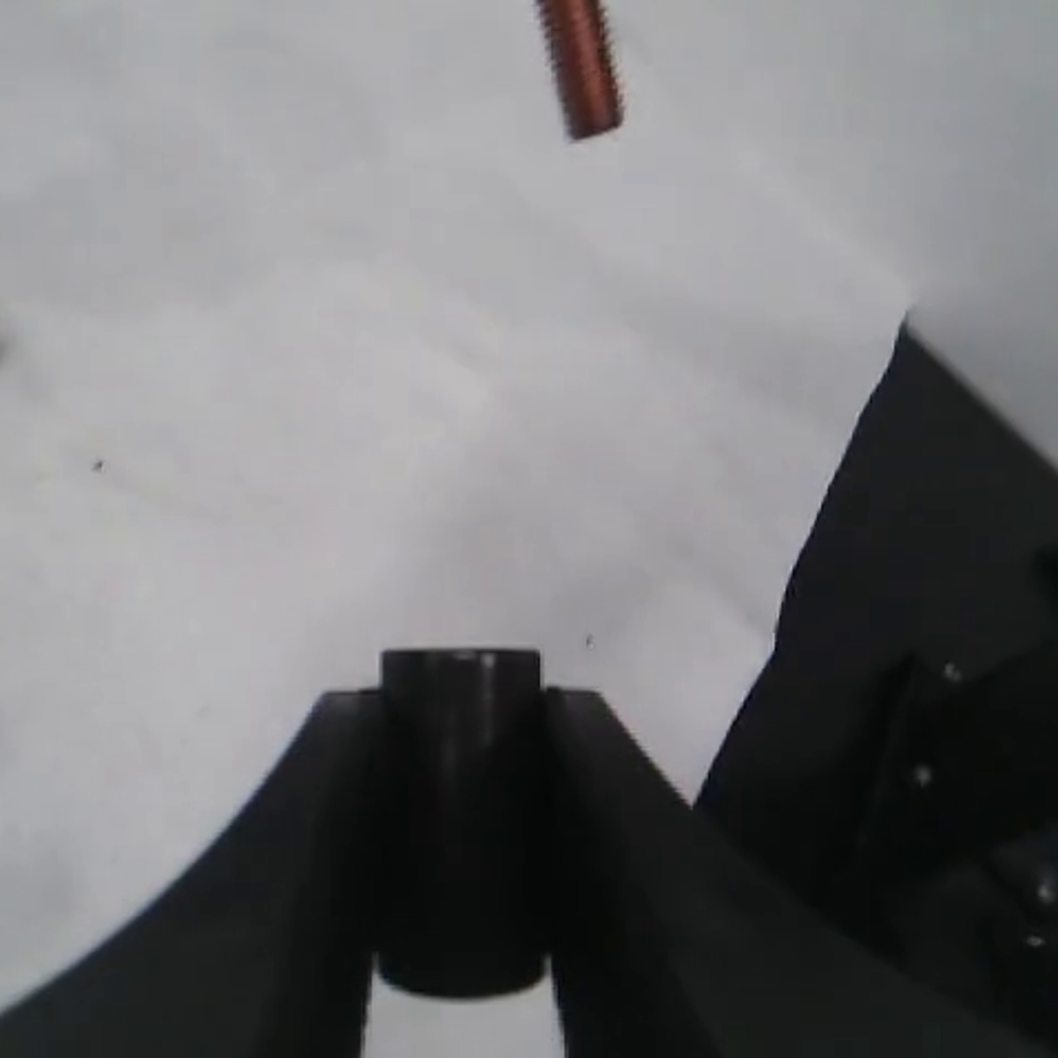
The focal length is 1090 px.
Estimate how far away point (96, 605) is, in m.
0.359
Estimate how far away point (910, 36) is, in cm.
67.9
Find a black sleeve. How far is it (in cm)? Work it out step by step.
Location: (461, 884)
Opposite edges: (461, 999), (464, 649)
Size in the image = √((464 − 461)² + (999 − 649)²) = 350 px
Real size ≈ 3.2 cm
Depth = focal length × real size / size in the image = 1090 × 3.2 / 350 = 10.0 cm
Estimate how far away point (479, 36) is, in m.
0.662
